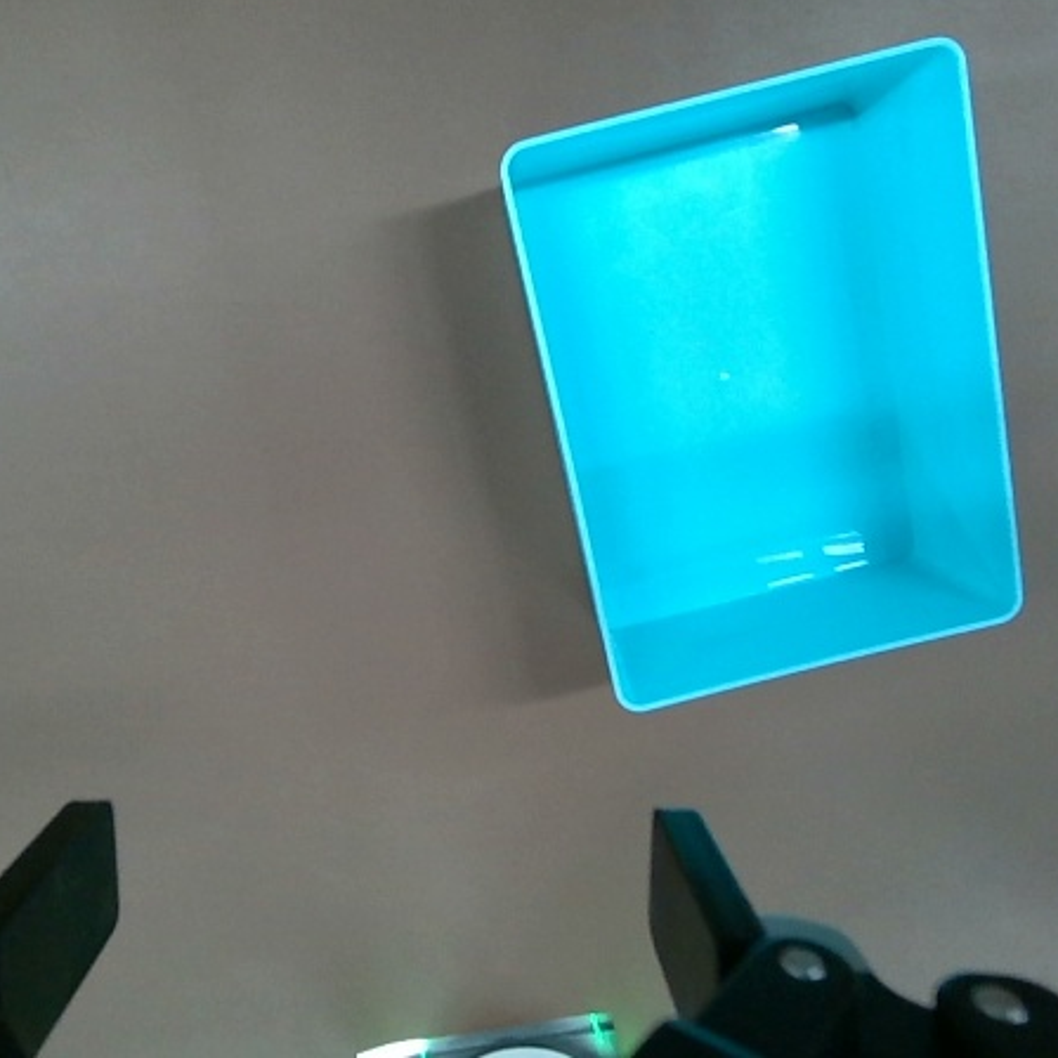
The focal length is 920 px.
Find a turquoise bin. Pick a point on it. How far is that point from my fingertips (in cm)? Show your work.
Where the fingertips would meet: pixel (391, 827), depth ≈ 16.4 cm
Turquoise bin: pixel (754, 260), depth ≈ 57.4 cm
Ahead = object depth - fingertip depth = 57.4 - 16.4 = 41.0 cm
Right of the fingertips ≈ 20.1 cm
Down from the fingertips ≈ -20.7 cm
Distance = √(ahead² + right² + down²) = √(41.0² + 20.1² + (-20.7)²) = 50.1 cm
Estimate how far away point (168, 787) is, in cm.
63.9
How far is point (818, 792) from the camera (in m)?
0.655
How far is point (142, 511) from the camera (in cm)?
59.6
